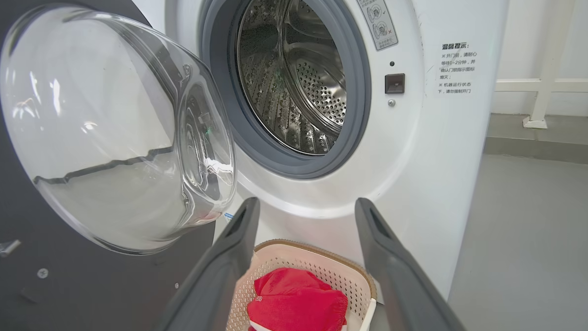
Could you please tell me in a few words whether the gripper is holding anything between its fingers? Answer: No, it's empty.
how far is it pixel (566, 126) to the basket at (358, 279)
[inches] Number only. Answer: 38.6
Range to the basket at (358, 279) (inches)? Number only. Answer: 17.1
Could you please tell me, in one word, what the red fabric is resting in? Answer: Basket
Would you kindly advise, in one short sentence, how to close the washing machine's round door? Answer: Swing it gently on its hinge towards the opening and press until it latches.
